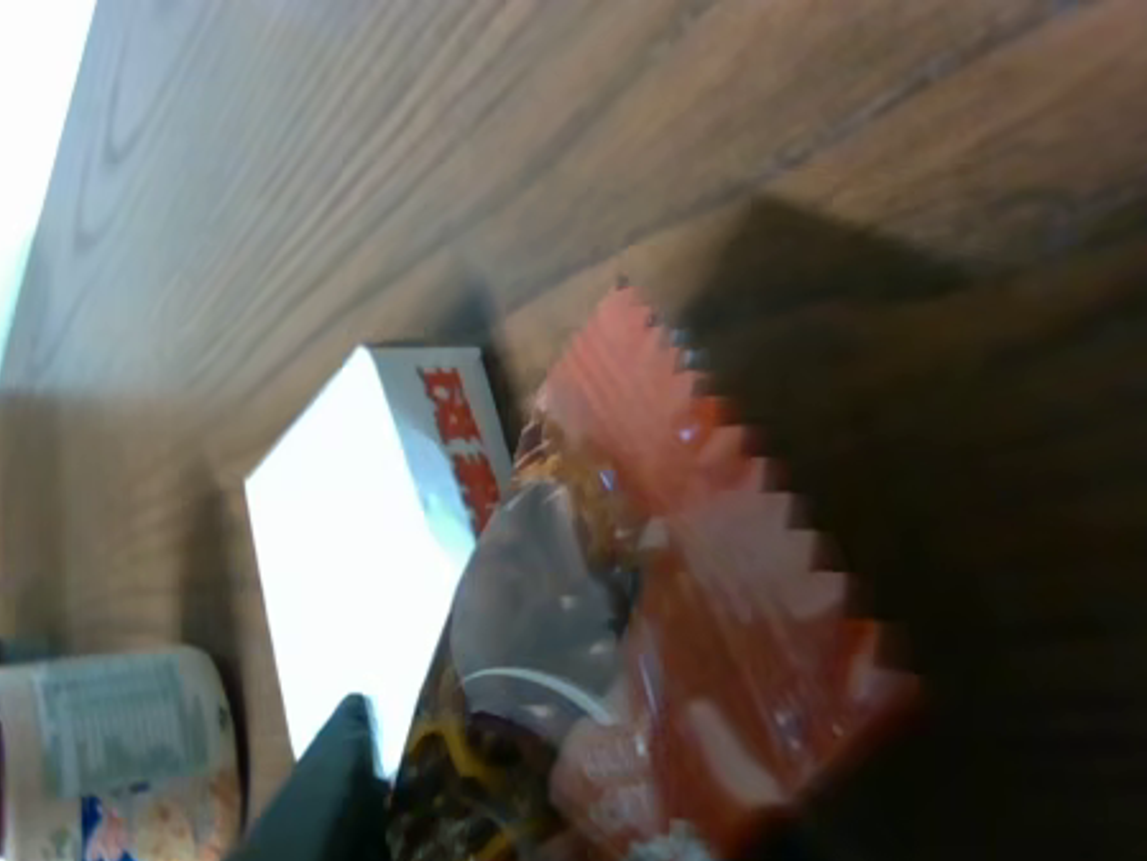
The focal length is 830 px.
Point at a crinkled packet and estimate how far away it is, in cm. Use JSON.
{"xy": [662, 680], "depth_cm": 6.5}
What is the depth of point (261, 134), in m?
0.221
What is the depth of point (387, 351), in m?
0.128
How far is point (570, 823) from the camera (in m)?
0.067
